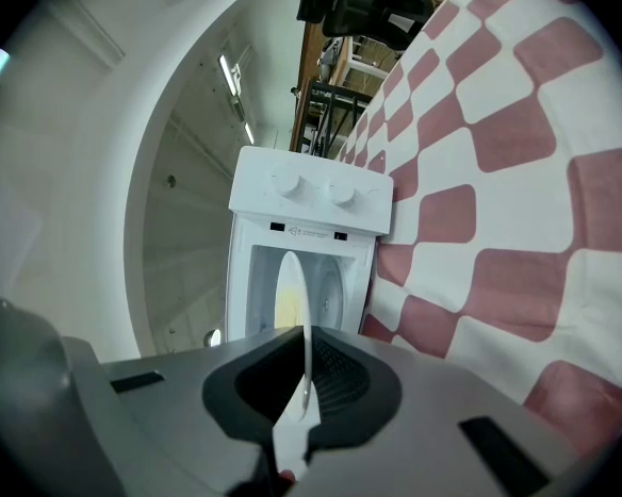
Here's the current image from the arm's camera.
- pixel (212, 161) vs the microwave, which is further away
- Pixel (212, 161).
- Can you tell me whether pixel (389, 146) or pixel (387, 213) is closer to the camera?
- Pixel (387, 213).
